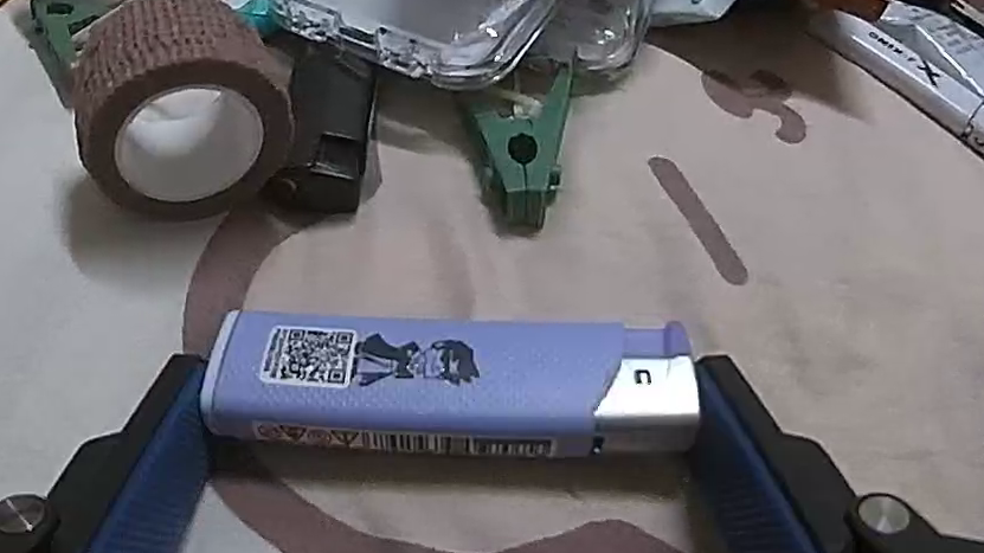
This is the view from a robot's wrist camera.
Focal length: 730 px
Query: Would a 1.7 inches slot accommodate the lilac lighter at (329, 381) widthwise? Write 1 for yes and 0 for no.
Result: 1
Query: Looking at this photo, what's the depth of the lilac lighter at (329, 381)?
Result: around 10.5 centimetres
